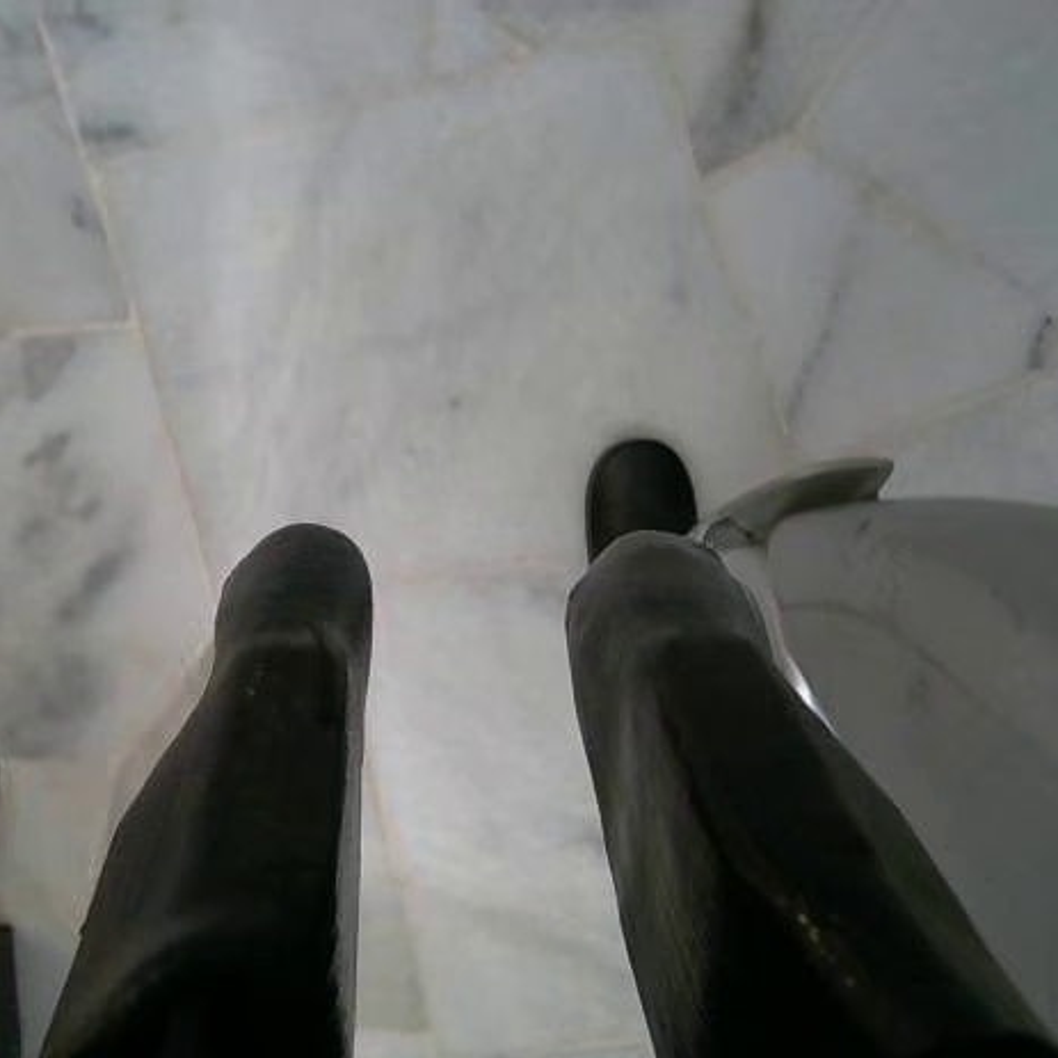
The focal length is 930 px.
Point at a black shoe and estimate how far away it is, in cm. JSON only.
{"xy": [640, 490], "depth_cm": 58.5}
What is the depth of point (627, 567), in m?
0.09
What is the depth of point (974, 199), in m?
0.55
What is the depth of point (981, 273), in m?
0.55
